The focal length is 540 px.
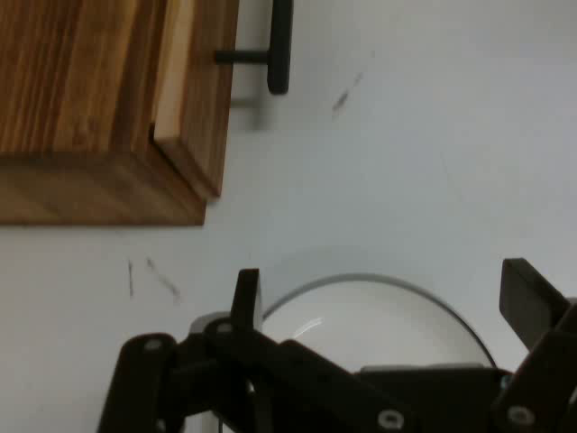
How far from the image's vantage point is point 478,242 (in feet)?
1.248

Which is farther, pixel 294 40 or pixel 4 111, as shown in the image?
pixel 294 40

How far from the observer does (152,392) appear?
109 millimetres

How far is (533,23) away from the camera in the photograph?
0.439 m

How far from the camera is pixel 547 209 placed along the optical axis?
384mm

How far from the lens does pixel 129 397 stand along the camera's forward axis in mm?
108

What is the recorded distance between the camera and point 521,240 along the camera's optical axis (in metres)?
0.378

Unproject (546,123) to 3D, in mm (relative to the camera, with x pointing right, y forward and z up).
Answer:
(190, 407, 69)

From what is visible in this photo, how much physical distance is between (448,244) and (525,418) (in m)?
0.299

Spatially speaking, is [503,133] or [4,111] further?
[503,133]

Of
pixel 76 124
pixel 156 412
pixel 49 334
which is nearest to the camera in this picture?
pixel 156 412

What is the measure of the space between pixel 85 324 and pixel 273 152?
0.612 feet

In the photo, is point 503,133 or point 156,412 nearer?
point 156,412

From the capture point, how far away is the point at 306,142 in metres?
0.424

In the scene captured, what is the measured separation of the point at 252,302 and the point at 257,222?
252mm

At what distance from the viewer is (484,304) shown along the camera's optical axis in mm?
366

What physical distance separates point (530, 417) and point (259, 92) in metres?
0.382

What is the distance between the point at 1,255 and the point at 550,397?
413 millimetres

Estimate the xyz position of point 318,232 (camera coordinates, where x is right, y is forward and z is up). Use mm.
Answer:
(22, 396, -12)

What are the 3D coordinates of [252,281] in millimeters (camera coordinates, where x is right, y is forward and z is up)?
(-11, 167, -20)

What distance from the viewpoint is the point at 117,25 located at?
1.028ft

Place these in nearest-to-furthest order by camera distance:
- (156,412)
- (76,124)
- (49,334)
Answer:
(156,412) < (76,124) < (49,334)

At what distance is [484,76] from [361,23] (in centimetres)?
11.0
